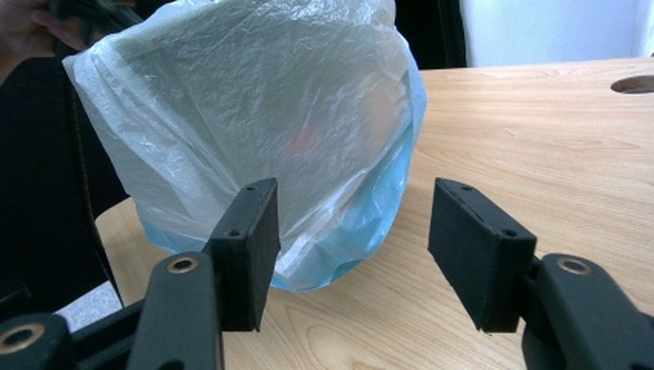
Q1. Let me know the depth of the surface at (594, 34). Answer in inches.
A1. It's 56.5 inches away.

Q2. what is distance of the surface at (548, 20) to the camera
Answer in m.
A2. About 1.509 metres.

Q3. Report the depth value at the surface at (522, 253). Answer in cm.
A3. Its depth is about 7.0 centimetres.

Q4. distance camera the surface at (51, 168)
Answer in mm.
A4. Maybe 1056 millimetres.

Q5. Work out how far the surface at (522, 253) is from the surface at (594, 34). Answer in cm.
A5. ~188.4 centimetres

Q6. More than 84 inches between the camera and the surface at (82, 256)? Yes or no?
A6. no

